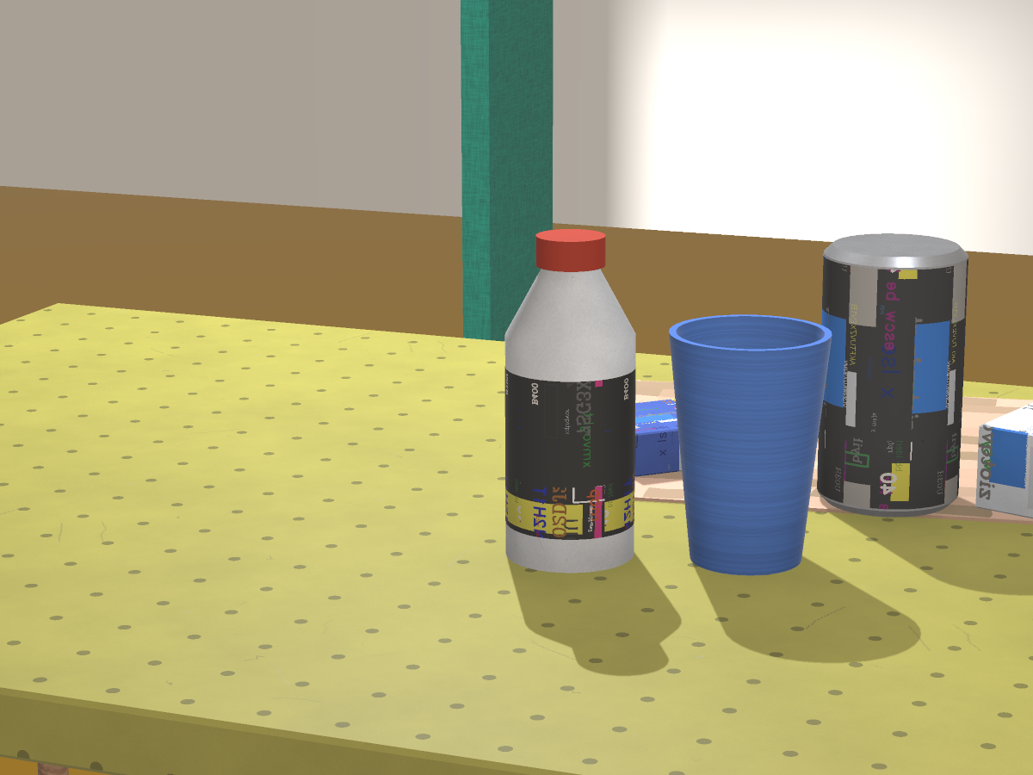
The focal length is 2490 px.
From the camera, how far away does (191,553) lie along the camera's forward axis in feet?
3.625

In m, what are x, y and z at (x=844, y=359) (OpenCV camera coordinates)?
(0.150, -0.013, 1.138)

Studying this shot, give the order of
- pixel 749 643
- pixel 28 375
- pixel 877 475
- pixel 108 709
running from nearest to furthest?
pixel 108 709 → pixel 749 643 → pixel 877 475 → pixel 28 375

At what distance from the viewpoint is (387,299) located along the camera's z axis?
5258 mm

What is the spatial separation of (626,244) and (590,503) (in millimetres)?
4790

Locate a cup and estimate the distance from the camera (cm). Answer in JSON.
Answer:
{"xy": [748, 436], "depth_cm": 105.1}

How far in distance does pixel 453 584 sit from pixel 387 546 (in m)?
0.061

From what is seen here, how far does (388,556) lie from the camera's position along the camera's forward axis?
3.607 feet

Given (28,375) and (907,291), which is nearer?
(907,291)

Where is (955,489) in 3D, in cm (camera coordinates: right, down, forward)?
(20.4, 4.7, 116.0)

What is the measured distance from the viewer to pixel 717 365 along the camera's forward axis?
104.4 cm

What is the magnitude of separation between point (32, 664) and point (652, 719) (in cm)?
24.5

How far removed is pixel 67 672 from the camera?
3.153 feet

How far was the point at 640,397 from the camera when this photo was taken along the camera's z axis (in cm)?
136.7

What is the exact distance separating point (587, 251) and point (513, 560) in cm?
14.1

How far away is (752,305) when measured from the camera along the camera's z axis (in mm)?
5191

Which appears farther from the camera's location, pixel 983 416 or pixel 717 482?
pixel 983 416

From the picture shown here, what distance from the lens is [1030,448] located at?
113.9 cm
